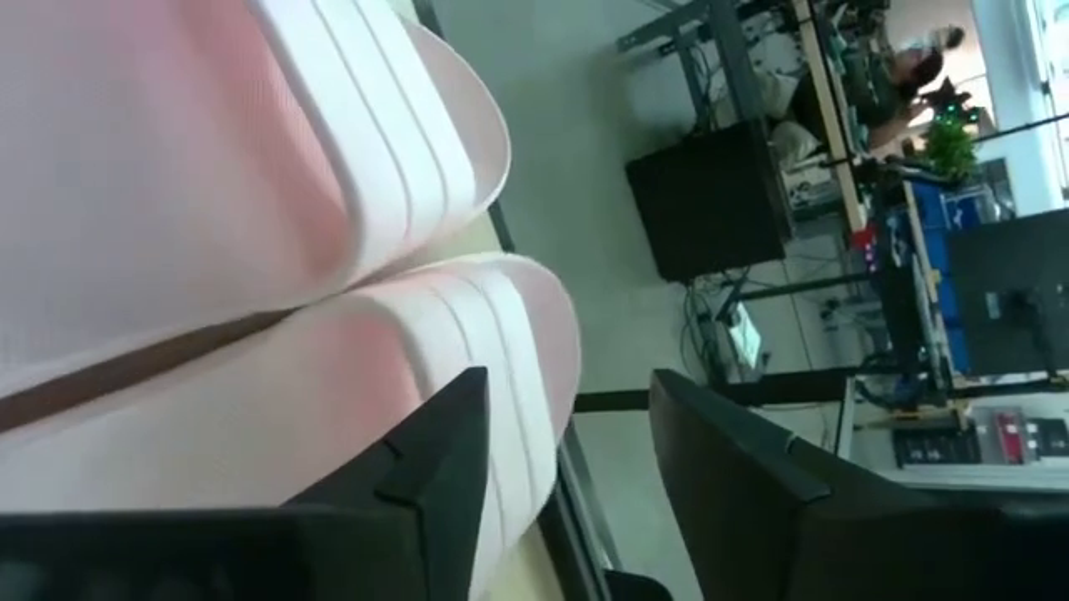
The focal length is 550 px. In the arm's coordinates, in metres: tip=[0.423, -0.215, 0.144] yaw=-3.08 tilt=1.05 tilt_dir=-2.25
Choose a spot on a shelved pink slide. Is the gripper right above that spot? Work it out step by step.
Shelved pink slide: pixel (254, 142)
Going straight down, the gripper lands at: (317, 423)
Gap right in the picture ≈ -0.040 m
Gap up in the picture ≈ 0.075 m
Picture right, in the arm's axes = (cos(yaw), sin(yaw)) = (cos(-3.08), sin(-3.08)) = (-0.998, -0.062)
Picture up, in the arm's axes = (-sin(yaw), cos(yaw)) = (0.062, -0.998)
Move = gap right × picture right + gap up × picture up = -0.040 × (-0.998, -0.062) + 0.075 × (0.062, -0.998) = (0.045, -0.072) m
Goal = tip + move = (0.423, -0.215) + (0.045, -0.072) = (0.468, -0.287) m
Length of the move = √(0.045² + (-0.072)²) = 0.085 m
Lined up (within 0.02 m)? 0.085 ≥ 0.02, so no
